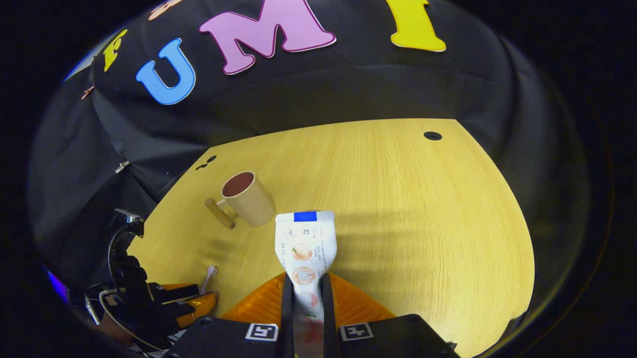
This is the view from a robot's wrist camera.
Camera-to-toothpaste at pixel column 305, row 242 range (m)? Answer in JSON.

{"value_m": 0.124}

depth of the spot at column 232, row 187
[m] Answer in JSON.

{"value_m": 0.353}

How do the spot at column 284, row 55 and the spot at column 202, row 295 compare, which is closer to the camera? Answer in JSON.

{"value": "spot at column 202, row 295"}

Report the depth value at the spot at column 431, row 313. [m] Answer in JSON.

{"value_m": 0.147}

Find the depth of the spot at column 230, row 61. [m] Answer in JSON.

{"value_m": 0.431}

